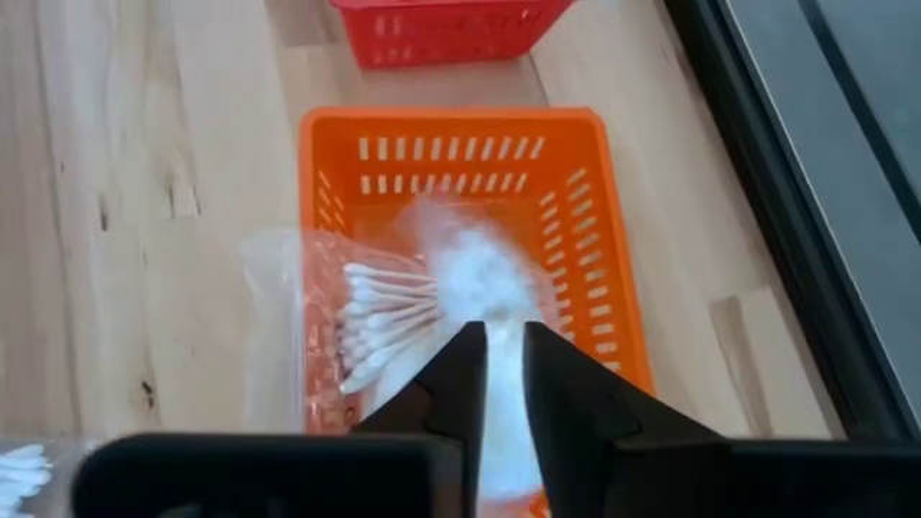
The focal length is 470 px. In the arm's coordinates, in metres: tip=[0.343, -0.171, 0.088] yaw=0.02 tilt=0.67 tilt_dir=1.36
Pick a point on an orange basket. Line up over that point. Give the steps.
Orange basket: at (577, 216)
Spot straight below the gripper: (444, 367)
Error right in the image ≈ 0.048 m
Error up in the image ≈ 0.059 m
Image right, in the arm's axes = (cos(yaw), sin(yaw)) = (cos(0.02), sin(0.02)) = (1.000, 0.020)
Image up, in the arm's axes = (-sin(yaw), cos(yaw)) = (-0.020, 1.000)
Move = error right × image right + error up × image up = 0.048 × (1.000, 0.020) + 0.059 × (-0.020, 1.000) = (0.047, 0.060) m
Goal = tip + move = (0.343, -0.171) + (0.047, 0.060) = (0.390, -0.111) m
Length of the move = √(0.047² + 0.060²) = 0.076 m
Already lined up (within 0.02 m)? 0.076 ≥ 0.02, so no
